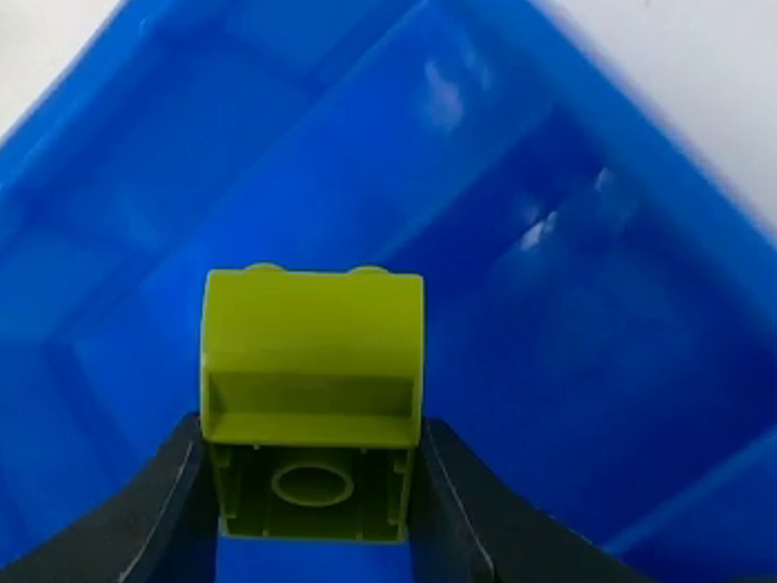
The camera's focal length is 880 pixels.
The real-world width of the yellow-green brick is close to 3.1 centimetres.
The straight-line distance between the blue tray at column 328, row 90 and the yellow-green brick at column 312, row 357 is 18.1 centimetres.
